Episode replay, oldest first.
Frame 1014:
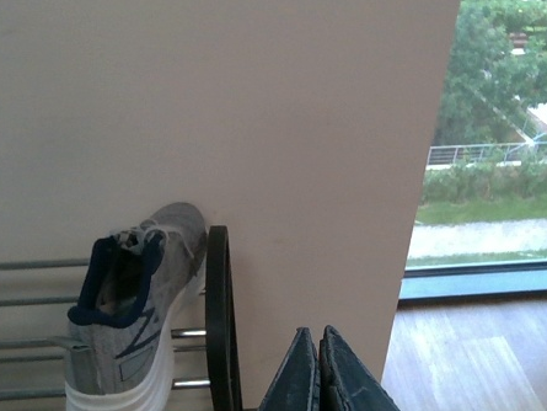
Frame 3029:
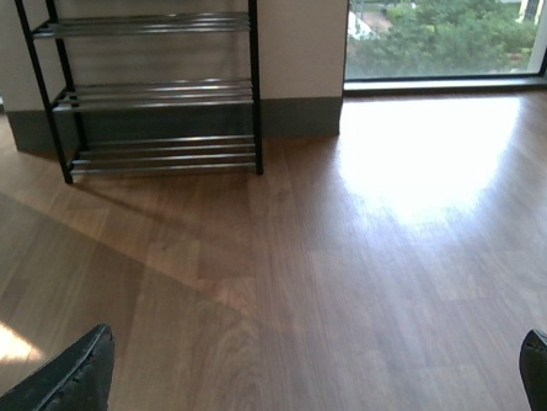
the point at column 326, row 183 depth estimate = 125.5 centimetres
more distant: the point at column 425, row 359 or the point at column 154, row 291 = The point at column 154, row 291
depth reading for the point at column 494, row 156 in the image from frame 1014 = 112.1 centimetres
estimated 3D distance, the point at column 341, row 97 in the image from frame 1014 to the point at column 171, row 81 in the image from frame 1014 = 17.2 centimetres
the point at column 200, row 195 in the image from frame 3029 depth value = 120.9 centimetres
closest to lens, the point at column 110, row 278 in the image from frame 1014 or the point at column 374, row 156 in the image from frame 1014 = The point at column 110, row 278 in the image from frame 1014
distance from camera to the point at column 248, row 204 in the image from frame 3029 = 116.9 centimetres
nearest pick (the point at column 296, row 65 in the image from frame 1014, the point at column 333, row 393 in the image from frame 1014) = The point at column 333, row 393 in the image from frame 1014
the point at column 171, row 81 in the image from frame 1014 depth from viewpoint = 49.0 centimetres
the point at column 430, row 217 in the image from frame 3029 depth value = 111.4 centimetres
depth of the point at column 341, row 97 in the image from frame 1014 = 51.3 centimetres
